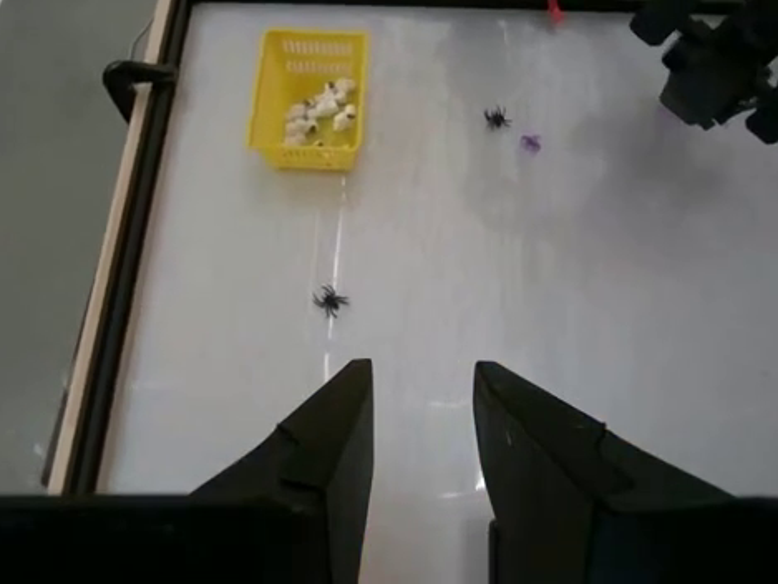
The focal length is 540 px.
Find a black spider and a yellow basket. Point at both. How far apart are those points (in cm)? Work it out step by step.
Black spider: at (329, 301), depth ≈ 52.5 cm
Yellow basket: at (311, 58), depth ≈ 60.2 cm
Difference in the image plane ≈ 27.2 cm
Depth difference = 60.2 − 52.5 = 7.7 cm
Total distance = √(difference in the image plane² + depth difference²) = √(27.2² + 7.7²) = 28.3 cm
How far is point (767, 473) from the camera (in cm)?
47.1
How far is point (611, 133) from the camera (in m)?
0.596
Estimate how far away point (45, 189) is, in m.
1.549
